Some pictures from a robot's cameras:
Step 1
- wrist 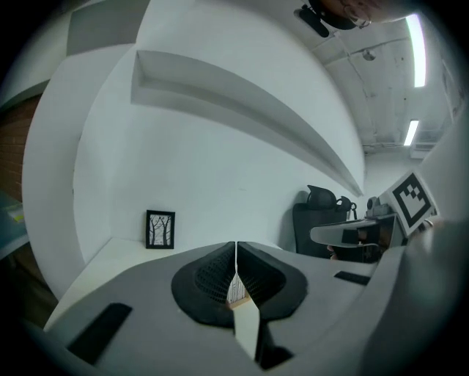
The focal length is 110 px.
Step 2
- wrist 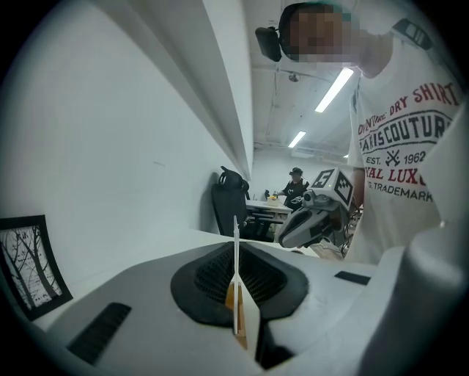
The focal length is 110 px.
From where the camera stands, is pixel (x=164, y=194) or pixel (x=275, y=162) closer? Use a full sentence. Of pixel (x=164, y=194) and pixel (x=275, y=162), nearest the camera position is pixel (x=164, y=194).
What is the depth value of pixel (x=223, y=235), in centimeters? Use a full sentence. From where the picture was taken, pixel (x=223, y=235) is about 68.9 cm away.
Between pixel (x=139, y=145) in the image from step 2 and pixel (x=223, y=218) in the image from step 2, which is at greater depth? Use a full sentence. Comparing pixel (x=139, y=145) in the image from step 2 with pixel (x=223, y=218) in the image from step 2, the object at greater depth is pixel (x=223, y=218) in the image from step 2.
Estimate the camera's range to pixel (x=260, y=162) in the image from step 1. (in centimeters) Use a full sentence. Looking through the camera, pixel (x=260, y=162) in the image from step 1 is about 58.4 cm away.
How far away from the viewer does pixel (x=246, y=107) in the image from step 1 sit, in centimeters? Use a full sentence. The distance between the camera and pixel (x=246, y=107) in the image from step 1 comes out to 51.6 cm.
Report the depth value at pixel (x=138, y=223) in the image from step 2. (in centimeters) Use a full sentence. Pixel (x=138, y=223) in the image from step 2 sits 25.3 cm from the camera.
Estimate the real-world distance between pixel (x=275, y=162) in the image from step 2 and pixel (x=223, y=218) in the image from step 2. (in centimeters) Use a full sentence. The Euclidean distance from pixel (x=275, y=162) in the image from step 2 to pixel (x=223, y=218) in the image from step 2 measures 454.1 cm.
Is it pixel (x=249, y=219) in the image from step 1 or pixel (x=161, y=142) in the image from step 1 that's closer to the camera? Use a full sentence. Of pixel (x=249, y=219) in the image from step 1 and pixel (x=161, y=142) in the image from step 1, the camera is closer to pixel (x=161, y=142) in the image from step 1.
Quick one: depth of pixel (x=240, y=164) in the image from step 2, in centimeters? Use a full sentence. Pixel (x=240, y=164) in the image from step 2 has a depth from the camera of 210.7 cm.
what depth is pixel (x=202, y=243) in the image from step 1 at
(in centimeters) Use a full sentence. The distance from the camera to pixel (x=202, y=243) in the image from step 1 is 47.1 cm.
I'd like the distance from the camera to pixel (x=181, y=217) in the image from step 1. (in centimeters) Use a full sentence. Along the camera's viewing axis, pixel (x=181, y=217) in the image from step 1 is 42.8 cm out.
